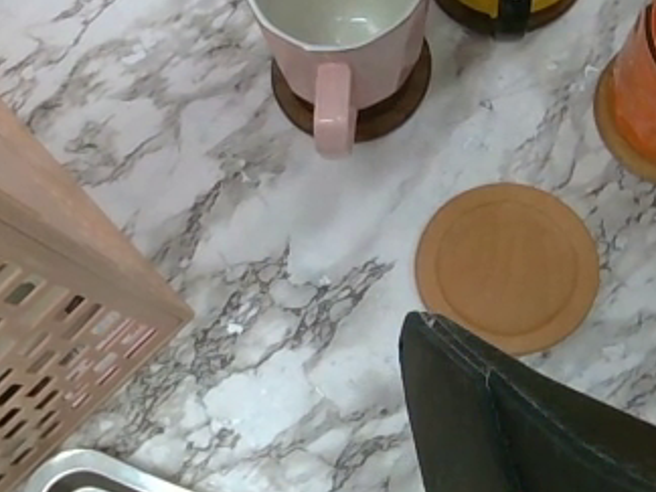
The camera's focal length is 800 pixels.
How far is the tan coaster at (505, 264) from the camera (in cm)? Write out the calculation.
True span ≈ 9.0 cm
Opposite edges: (432, 218), (590, 309)
Span in the image = sqrt((590 - 432)^2 + (309 - 218)^2) = 182 px
Distance from the camera = focal length * true span / span in the image = 800 * 9.0 / 182 = 39.6 cm
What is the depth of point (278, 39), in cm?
34.9
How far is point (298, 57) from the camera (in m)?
0.351
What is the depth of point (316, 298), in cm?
43.0
